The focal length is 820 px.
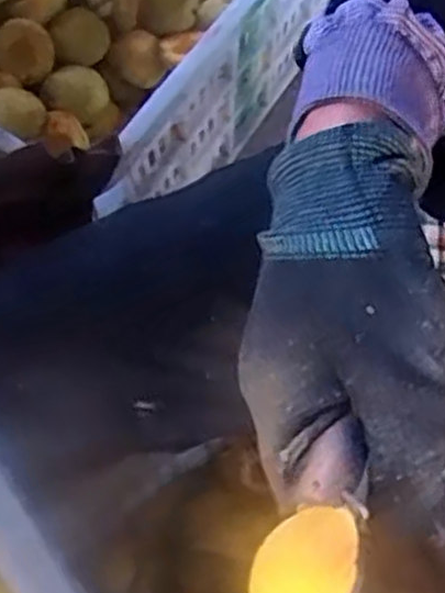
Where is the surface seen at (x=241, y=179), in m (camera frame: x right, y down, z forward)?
(0.010, -0.066, 0.453)

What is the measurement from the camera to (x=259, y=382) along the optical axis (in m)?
0.260

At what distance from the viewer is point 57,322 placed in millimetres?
395

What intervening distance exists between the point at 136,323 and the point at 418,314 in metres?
0.188

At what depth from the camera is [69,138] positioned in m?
0.689

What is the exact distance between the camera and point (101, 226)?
1.378 ft

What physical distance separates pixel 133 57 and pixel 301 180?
0.502 meters

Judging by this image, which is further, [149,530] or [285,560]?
[149,530]

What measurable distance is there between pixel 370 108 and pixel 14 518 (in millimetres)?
216

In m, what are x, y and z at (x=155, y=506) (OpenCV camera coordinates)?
(-0.053, 0.158, 0.650)

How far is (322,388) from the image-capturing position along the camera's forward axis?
0.810 feet

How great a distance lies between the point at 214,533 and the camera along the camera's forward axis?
64.8 cm

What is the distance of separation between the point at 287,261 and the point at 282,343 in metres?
0.026

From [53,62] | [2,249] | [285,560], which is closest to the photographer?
[285,560]

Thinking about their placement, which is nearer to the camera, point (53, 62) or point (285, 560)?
point (285, 560)

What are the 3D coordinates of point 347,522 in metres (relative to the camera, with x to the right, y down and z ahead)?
(0.031, 0.056, 0.220)

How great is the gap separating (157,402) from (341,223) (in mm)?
174

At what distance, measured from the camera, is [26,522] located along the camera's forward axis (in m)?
0.343

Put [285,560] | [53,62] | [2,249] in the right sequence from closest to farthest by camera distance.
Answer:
[285,560] → [2,249] → [53,62]

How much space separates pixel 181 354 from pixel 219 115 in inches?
17.62

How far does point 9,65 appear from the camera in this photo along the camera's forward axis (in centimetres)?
69.7

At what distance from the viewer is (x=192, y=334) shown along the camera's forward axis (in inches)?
16.17
